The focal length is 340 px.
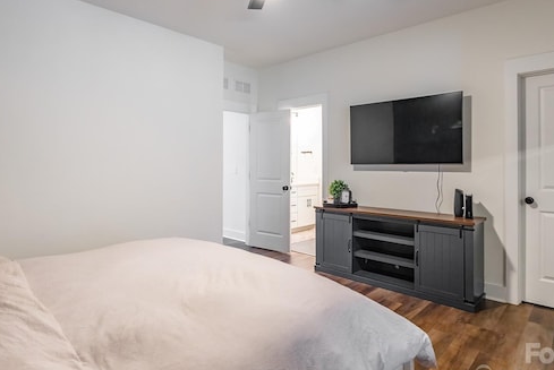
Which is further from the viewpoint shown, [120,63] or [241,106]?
[241,106]

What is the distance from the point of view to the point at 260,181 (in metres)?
4.99

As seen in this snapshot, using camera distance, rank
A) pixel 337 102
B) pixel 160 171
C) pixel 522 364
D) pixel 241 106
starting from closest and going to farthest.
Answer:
pixel 522 364 < pixel 160 171 < pixel 337 102 < pixel 241 106

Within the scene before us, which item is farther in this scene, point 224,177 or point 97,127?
point 224,177

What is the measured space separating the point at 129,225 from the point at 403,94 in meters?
3.13

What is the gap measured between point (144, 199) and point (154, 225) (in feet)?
0.96

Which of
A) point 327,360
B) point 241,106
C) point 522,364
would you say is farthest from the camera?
point 241,106

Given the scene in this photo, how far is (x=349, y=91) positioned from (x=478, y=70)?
138 centimetres

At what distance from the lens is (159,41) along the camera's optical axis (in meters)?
3.48

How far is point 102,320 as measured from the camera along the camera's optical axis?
1164 mm

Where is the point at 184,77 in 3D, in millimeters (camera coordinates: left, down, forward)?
(1027, -1196, 3708)

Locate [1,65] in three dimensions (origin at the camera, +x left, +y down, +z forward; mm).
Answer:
(2091, -916, 2552)

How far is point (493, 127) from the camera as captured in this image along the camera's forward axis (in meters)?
3.07

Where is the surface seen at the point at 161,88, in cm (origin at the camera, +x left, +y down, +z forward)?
(121, -101, 351)

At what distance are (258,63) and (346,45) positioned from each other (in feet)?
4.42

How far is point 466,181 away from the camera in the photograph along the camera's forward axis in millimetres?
3245

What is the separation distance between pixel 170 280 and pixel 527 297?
10.3ft

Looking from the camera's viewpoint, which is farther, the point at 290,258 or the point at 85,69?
the point at 290,258

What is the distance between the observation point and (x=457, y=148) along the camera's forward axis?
124 inches

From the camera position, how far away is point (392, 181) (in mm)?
3746

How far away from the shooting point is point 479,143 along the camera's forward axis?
315 centimetres

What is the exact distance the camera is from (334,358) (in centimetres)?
113

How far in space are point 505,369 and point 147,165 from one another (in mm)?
3269
